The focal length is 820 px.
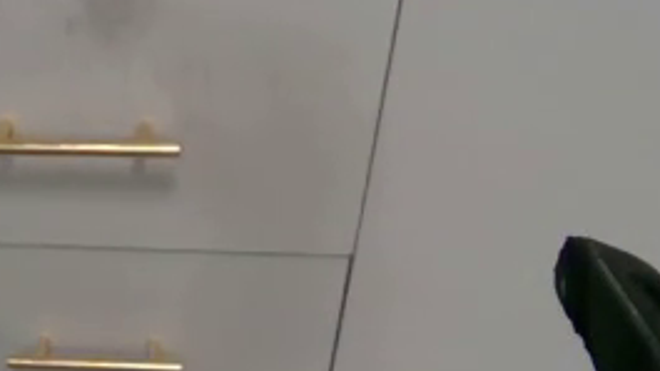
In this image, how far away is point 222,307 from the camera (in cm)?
68.4

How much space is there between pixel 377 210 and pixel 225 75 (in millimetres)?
164

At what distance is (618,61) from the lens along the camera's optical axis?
574 millimetres

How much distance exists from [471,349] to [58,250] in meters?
0.375

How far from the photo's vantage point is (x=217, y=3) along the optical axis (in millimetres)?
512

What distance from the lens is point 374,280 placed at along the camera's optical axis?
0.679 meters

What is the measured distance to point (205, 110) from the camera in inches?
22.06

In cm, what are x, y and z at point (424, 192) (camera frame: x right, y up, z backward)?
(6.7, -0.7, -62.7)

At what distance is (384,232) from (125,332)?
243 mm

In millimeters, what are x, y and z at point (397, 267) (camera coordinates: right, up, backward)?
(52, -67, -673)

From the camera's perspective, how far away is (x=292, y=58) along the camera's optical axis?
54.2 cm

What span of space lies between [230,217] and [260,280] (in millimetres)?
71

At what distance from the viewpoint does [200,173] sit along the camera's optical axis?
592 millimetres

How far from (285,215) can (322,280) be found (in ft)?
0.253

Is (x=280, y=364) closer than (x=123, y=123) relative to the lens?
No

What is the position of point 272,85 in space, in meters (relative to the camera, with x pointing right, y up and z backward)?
(-0.040, 0.066, -0.554)

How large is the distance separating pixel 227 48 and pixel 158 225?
0.160 meters

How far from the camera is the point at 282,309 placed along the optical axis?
693mm

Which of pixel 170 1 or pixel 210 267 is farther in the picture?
pixel 210 267

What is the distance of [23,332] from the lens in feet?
2.245
